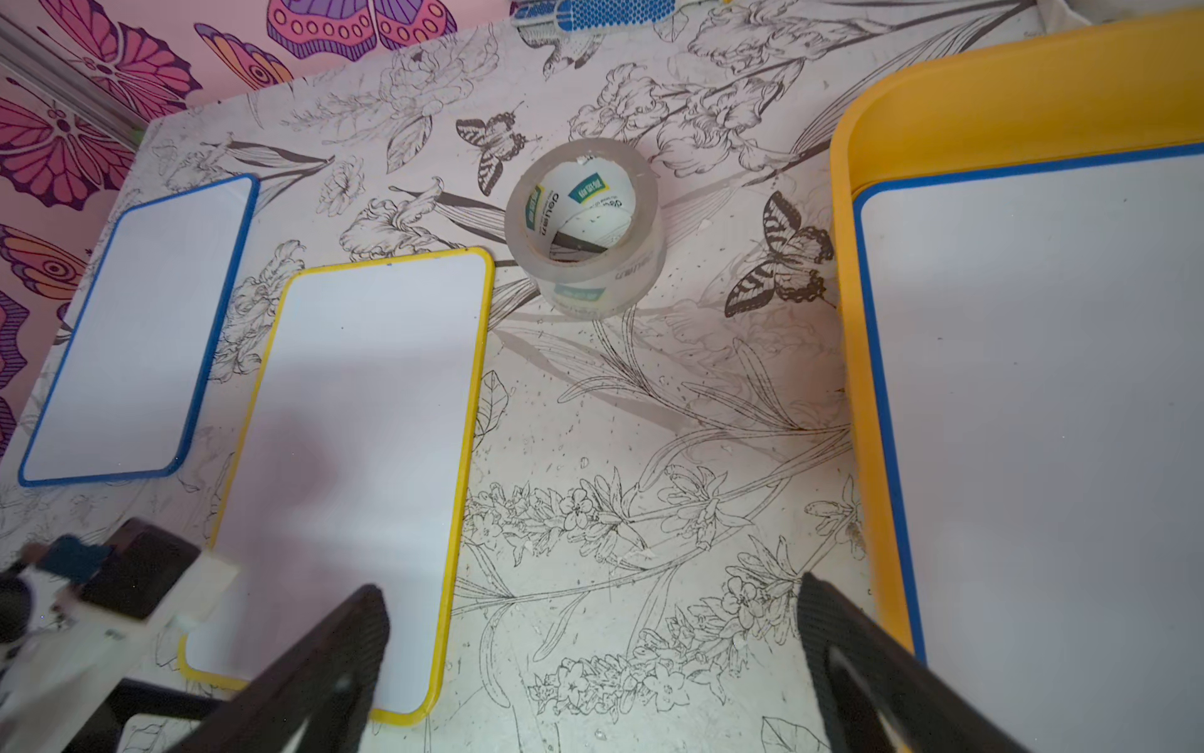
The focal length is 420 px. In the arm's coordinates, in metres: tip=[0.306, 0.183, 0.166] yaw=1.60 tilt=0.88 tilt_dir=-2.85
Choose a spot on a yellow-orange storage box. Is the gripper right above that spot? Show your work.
Yellow-orange storage box: at (977, 98)
Spot straight below the gripper: (677, 576)
Offset right in the picture ≈ 0.172 m
Offset up in the picture ≈ 0.213 m
Picture right, in the arm's axes = (cos(yaw), sin(yaw)) = (cos(1.60), sin(1.60)) = (-0.029, 1.000)
Picture up, in the arm's axes = (-sin(yaw), cos(yaw)) = (-1.000, -0.029)
Move = offset right × picture right + offset up × picture up = 0.172 × (-0.029, 1.000) + 0.213 × (-1.000, -0.029) = (-0.218, 0.166) m
Target = tip + move = (0.306, 0.183) + (-0.218, 0.166) = (0.088, 0.349) m
Distance to move = √((-0.218)² + 0.166²) = 0.274 m
Lined up (within 0.02 m)? 0.274 ≥ 0.02, so no
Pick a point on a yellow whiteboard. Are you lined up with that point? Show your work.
Yellow whiteboard: at (364, 424)
Spot straight below the gripper: (677, 576)
Offset right in the picture ≈ -0.228 m
Offset up in the picture ≈ 0.094 m
Picture right, in the arm's axes = (cos(yaw), sin(yaw)) = (cos(1.60), sin(1.60)) = (-0.029, 1.000)
Picture up, in the arm's axes = (-sin(yaw), cos(yaw)) = (-1.000, -0.029)
Move = offset right × picture right + offset up × picture up = -0.228 × (-0.029, 1.000) + 0.094 × (-1.000, -0.029) = (-0.087, -0.231) m
Target = tip + move = (0.306, 0.183) + (-0.087, -0.231) = (0.219, -0.048) m
Distance to move = √((-0.087)² + (-0.231)²) = 0.247 m
Lined up (within 0.02 m)? 0.247 ≥ 0.02, so no
